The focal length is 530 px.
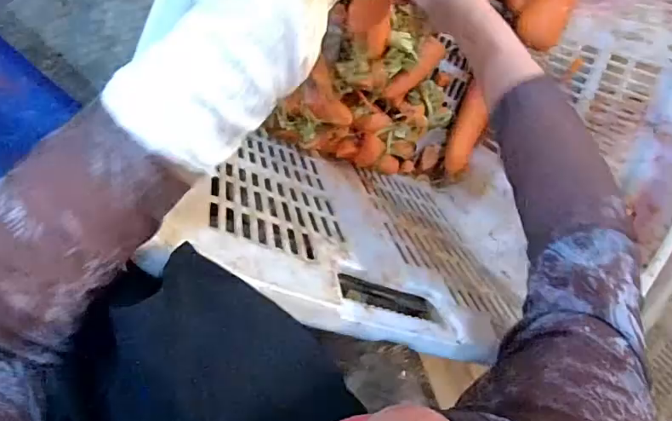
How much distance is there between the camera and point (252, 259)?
35.1cm

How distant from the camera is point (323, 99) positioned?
1.819 ft

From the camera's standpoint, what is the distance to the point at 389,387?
81.4 cm

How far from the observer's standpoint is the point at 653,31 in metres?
0.473

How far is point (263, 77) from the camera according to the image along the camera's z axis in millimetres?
215

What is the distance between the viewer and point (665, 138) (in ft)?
1.450

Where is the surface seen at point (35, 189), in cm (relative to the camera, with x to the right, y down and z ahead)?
(-13.3, -0.7, 20.5)

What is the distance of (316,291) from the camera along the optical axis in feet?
1.159

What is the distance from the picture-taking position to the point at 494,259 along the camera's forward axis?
1.916 feet

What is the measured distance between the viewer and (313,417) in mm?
302

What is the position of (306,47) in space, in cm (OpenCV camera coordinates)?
(-1.2, -7.1, 22.2)
